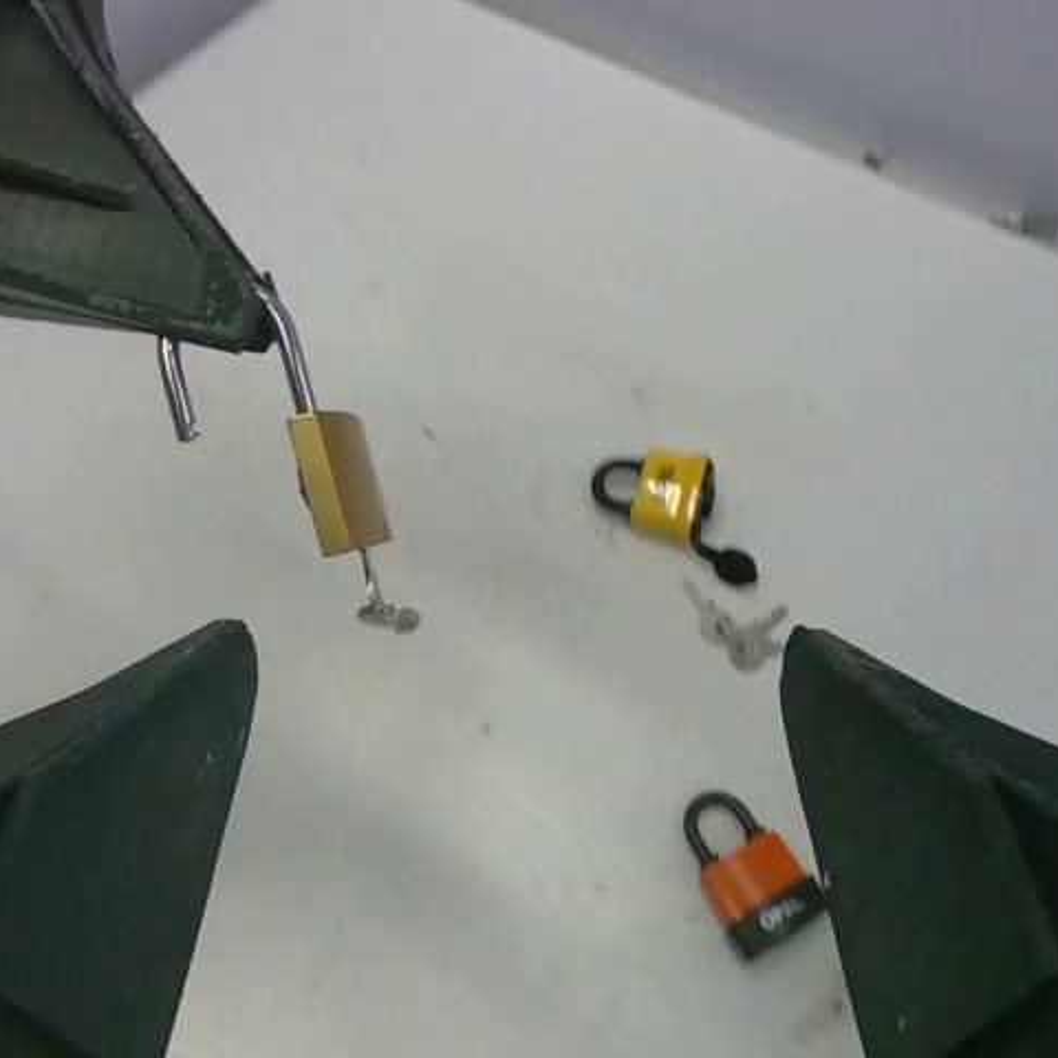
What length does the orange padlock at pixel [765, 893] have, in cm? ~7.3 cm
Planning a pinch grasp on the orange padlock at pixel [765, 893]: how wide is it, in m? ~0.042 m
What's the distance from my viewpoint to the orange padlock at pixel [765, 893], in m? ~0.420 m
